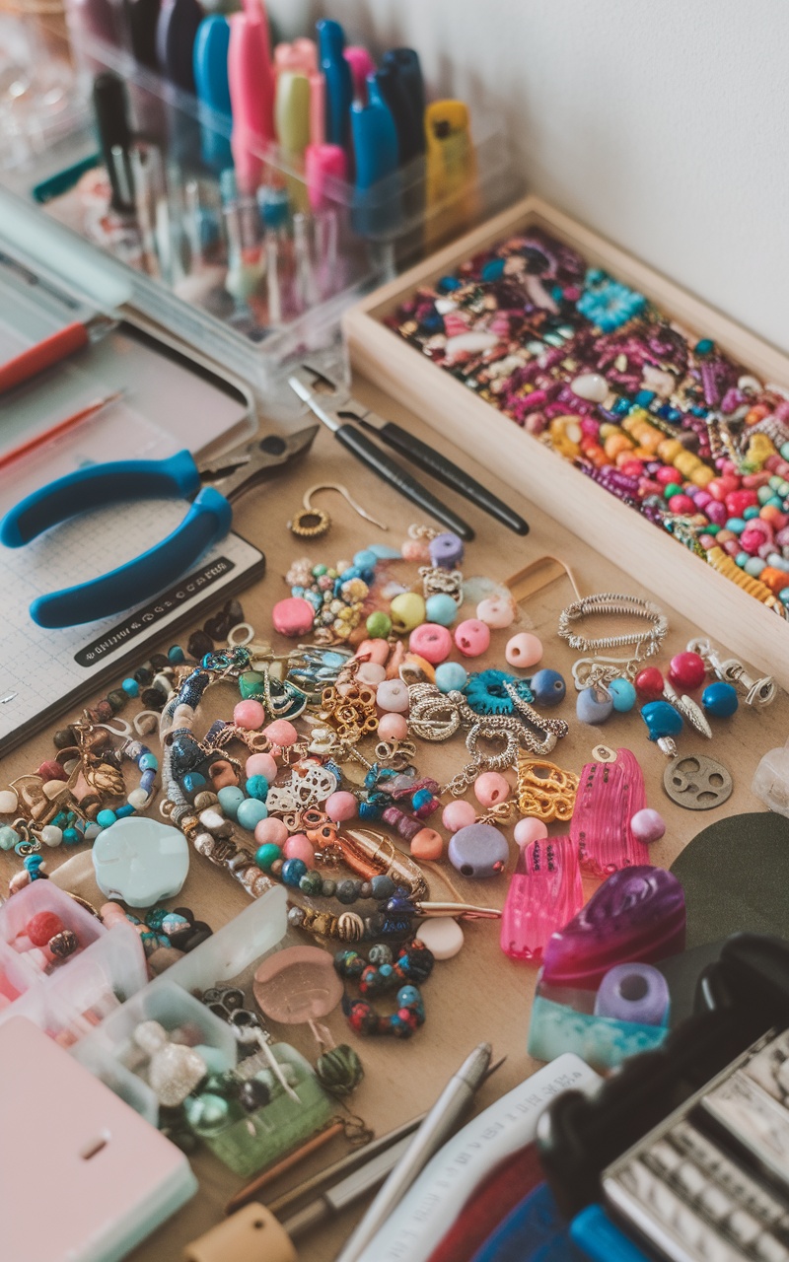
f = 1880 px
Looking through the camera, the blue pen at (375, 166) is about 81.5 cm away.
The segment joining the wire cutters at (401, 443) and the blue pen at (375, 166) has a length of 13.4 cm.
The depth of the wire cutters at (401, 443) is 76.7 cm.
